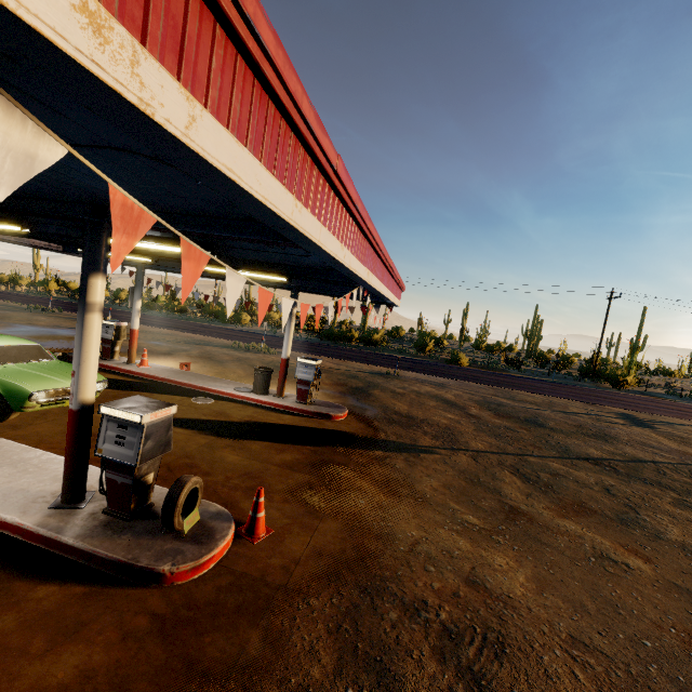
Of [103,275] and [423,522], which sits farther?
[423,522]

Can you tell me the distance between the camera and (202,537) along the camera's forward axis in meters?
4.57

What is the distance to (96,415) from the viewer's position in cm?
848

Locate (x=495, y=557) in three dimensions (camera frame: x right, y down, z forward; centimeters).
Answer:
(235, 332, 543)

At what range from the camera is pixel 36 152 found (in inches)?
49.7

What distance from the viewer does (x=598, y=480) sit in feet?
29.6

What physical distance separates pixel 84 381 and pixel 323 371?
1362cm

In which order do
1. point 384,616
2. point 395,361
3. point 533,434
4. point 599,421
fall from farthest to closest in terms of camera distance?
point 395,361
point 599,421
point 533,434
point 384,616

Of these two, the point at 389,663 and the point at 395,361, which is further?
the point at 395,361

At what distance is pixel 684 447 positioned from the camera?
13.1 m

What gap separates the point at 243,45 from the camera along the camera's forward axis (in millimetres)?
1663

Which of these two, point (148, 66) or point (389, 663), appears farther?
point (389, 663)

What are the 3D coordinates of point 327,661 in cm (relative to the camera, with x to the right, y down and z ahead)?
(-19, 314, 345)

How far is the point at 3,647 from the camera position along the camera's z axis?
3092mm

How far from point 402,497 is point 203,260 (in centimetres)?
624

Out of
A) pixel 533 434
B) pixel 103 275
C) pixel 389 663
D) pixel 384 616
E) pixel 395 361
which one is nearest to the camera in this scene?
pixel 389 663

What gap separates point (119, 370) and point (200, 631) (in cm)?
1166

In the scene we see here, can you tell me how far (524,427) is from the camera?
13.2 m

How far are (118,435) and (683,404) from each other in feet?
110

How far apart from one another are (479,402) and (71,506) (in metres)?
15.0

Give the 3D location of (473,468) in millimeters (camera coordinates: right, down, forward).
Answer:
(3219, 3109, 8766)

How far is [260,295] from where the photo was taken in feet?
10.1

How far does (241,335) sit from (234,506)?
2375cm
